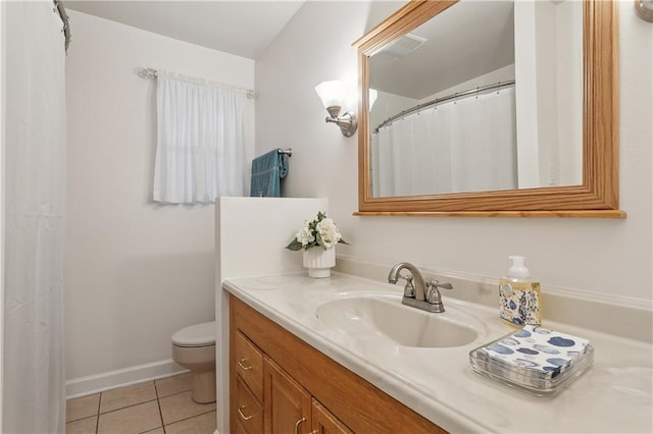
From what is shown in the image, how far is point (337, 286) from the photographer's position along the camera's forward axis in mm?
1322

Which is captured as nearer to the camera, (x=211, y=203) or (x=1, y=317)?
(x=1, y=317)

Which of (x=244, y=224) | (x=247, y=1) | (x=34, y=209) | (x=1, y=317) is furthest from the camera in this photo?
(x=247, y=1)

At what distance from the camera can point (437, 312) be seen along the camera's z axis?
952mm

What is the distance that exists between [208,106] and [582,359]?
2.53 meters

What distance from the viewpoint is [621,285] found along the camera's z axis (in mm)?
731

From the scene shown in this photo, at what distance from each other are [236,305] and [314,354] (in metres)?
0.67

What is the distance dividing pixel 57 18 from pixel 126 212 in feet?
3.84

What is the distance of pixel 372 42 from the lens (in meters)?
1.41

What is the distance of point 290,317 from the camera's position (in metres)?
0.91

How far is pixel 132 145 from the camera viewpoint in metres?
2.22

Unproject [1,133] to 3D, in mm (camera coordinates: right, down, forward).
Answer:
(-853, -218, 852)

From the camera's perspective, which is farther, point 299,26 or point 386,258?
point 299,26

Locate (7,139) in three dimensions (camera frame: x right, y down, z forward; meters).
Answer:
(-0.89, -0.22, 0.91)

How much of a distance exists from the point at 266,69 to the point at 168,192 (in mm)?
1181

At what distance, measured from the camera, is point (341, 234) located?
5.34ft

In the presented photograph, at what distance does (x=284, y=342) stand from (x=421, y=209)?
671 mm

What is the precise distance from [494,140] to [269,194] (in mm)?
1473

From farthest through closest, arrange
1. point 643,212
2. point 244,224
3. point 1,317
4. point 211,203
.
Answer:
1. point 211,203
2. point 244,224
3. point 1,317
4. point 643,212

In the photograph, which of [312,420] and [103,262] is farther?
[103,262]

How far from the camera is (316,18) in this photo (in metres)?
1.89

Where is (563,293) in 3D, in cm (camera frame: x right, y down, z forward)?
(60, 19, 81)

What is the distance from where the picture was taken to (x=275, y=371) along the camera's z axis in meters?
1.00
